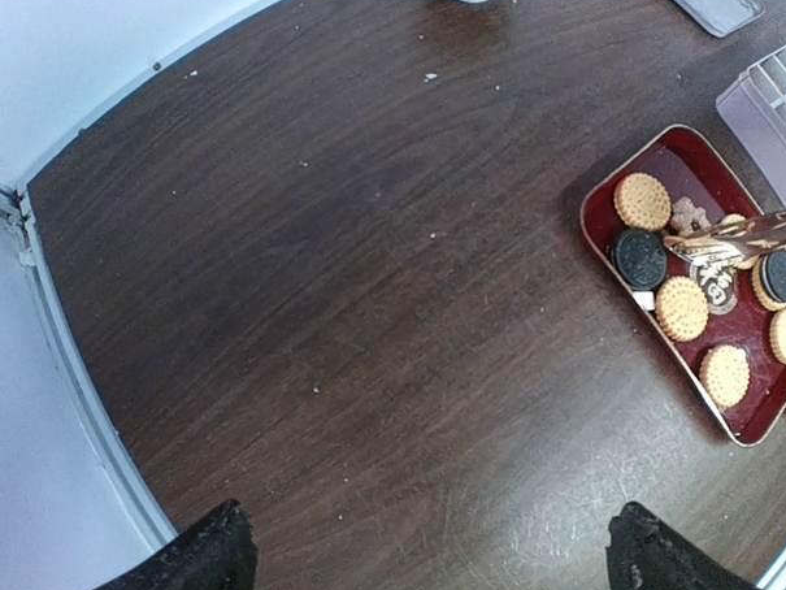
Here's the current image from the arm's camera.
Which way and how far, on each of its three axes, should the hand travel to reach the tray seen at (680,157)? That's 21.5 centimeters to the right, 7.2 centimeters up and 28.5 centimeters forward.
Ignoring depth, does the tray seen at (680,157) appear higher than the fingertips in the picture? Yes.
